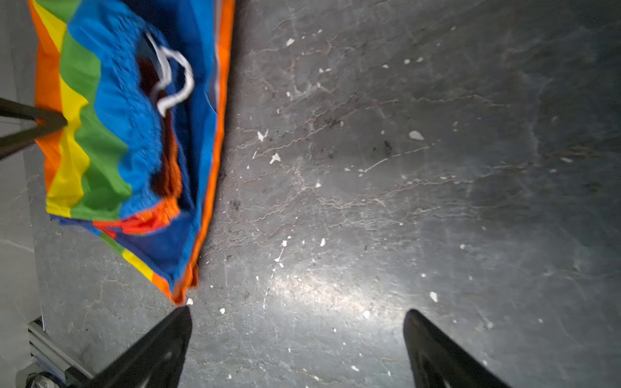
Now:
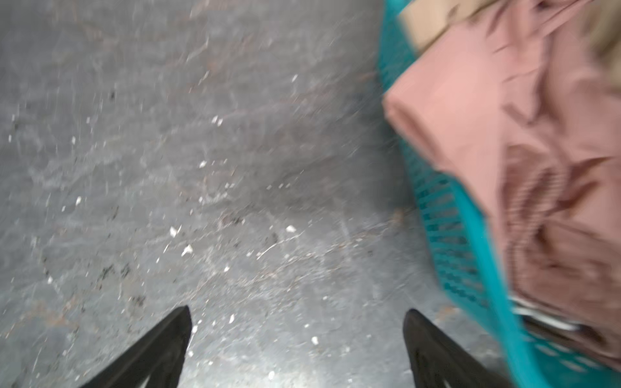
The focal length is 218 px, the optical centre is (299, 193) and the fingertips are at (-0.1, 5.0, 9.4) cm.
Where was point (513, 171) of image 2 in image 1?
out of view
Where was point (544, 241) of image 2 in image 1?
out of view
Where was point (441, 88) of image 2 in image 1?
out of view
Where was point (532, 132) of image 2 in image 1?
out of view
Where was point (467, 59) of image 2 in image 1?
out of view
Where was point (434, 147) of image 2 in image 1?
out of view
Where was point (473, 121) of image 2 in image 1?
out of view
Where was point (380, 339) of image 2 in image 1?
[567, 331]
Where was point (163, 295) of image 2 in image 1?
[254, 203]
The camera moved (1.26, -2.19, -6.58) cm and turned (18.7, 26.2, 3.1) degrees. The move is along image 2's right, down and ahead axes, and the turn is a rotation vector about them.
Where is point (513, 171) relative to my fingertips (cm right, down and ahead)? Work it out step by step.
Match in image 1: out of view, so can't triangulate
Depth ≈ 14.3 cm
Right of the camera = (x - centre x) · depth / focal length = (513 - 299) · 14.3 / 218 = 14.0 cm
Down from the camera = (y - centre y) · depth / focal length = (171 - 193) · 14.3 / 218 = -1.4 cm
From the fingertips = (right, down, depth) - fingertips = (14.0, -1.4, 14.3) - (-0.1, 5.0, 9.4) = (14.1, -6.4, 4.9) cm
Between the fingers? no
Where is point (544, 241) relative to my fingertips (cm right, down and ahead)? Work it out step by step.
Match in image 1: out of view, so can't triangulate
Depth ≈ 16.6 cm
Right of the camera ≈ 18.8 cm
Down from the camera ≈ 3.4 cm
From the fingertips = (right, down, depth) - fingertips = (18.8, 3.4, 16.6) - (-0.1, 5.0, 9.4) = (18.9, -1.6, 7.2) cm
Between the fingers? no
